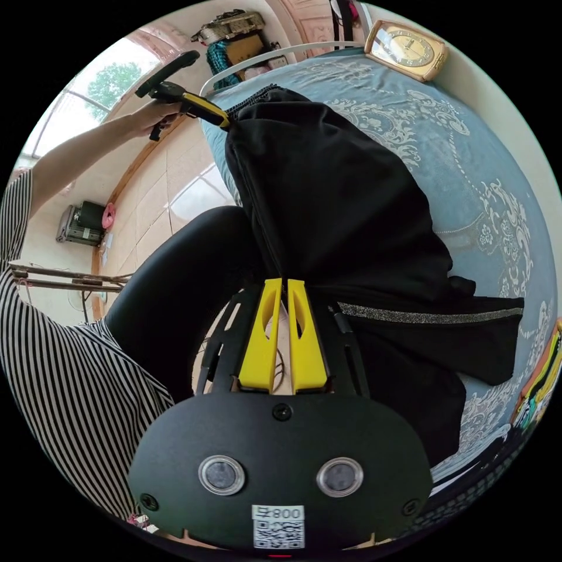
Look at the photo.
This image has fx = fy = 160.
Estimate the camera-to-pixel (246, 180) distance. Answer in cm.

23.6 centimetres

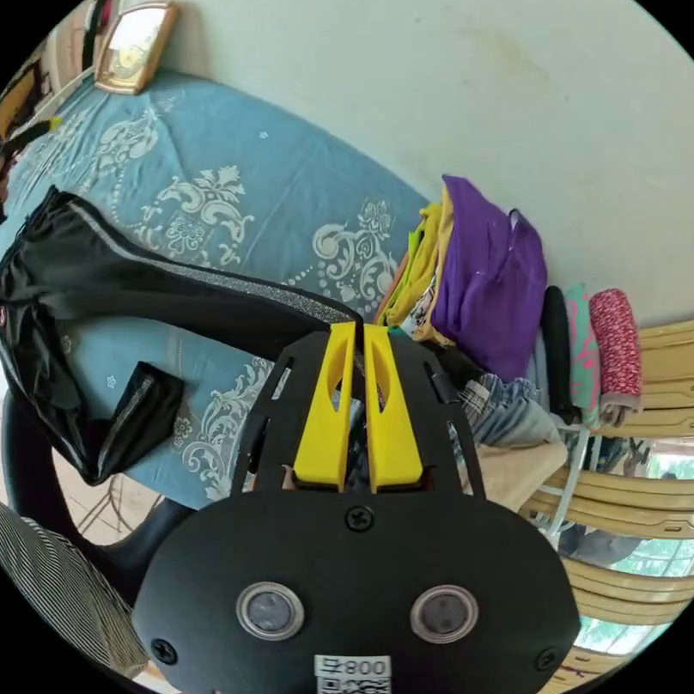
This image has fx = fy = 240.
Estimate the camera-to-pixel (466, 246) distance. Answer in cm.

33.7 centimetres

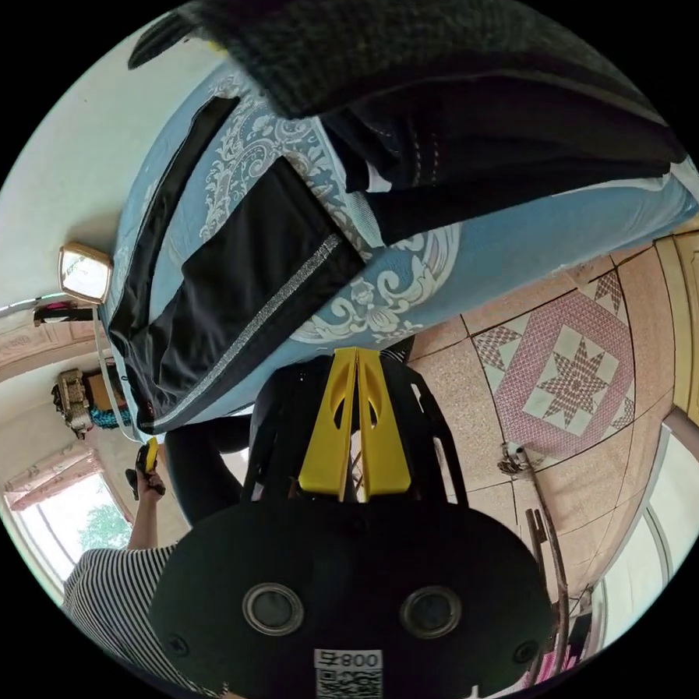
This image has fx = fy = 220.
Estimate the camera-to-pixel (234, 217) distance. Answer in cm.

20.4 centimetres

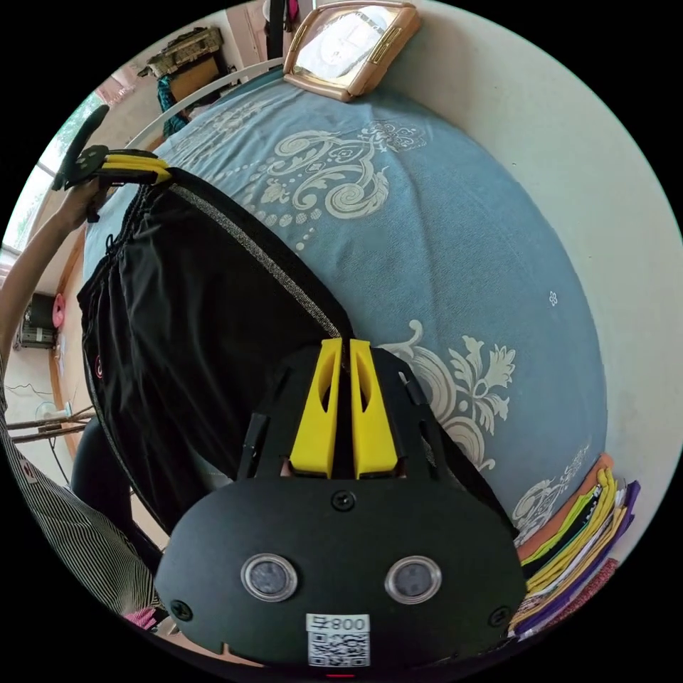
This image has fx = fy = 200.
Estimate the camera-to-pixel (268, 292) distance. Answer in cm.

18.9 centimetres

